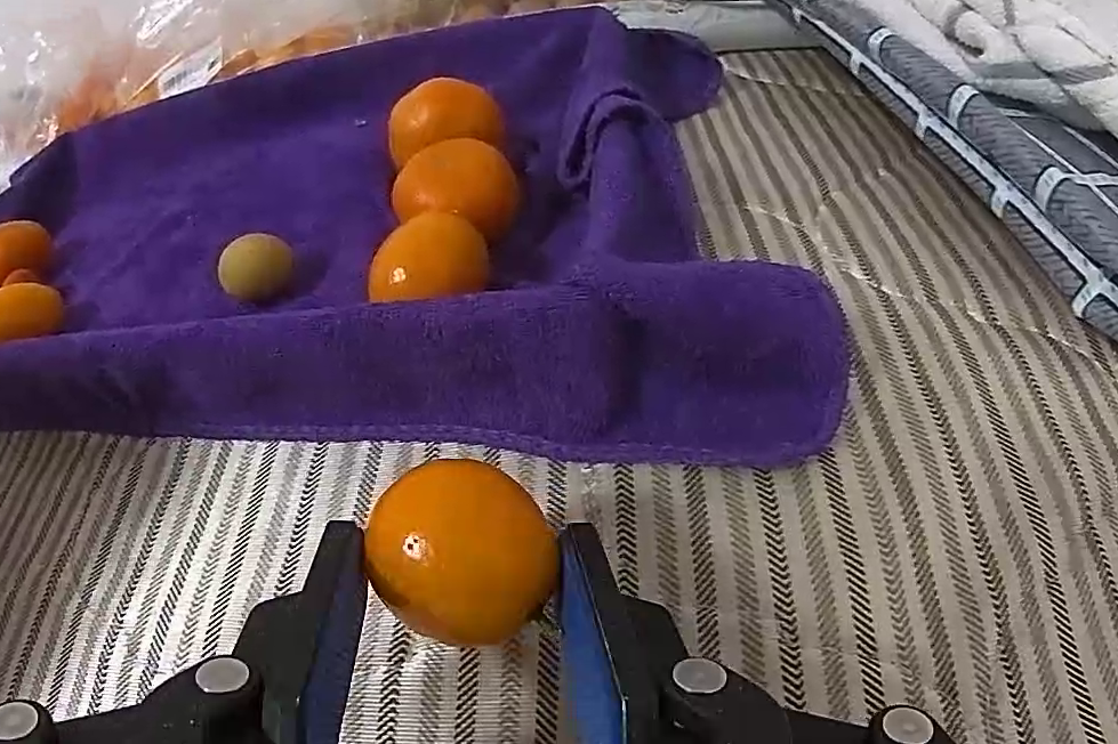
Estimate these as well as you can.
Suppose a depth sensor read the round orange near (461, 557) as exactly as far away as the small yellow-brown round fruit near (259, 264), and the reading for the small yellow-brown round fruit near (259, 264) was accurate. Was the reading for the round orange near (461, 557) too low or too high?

Too high

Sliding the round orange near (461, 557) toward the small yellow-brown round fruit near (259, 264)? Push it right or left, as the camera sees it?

Left

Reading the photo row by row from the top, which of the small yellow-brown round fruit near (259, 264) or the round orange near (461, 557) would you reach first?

The small yellow-brown round fruit

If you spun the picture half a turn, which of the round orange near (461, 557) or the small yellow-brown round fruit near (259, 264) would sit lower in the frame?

The small yellow-brown round fruit

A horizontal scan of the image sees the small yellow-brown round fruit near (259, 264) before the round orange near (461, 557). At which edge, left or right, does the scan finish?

Right

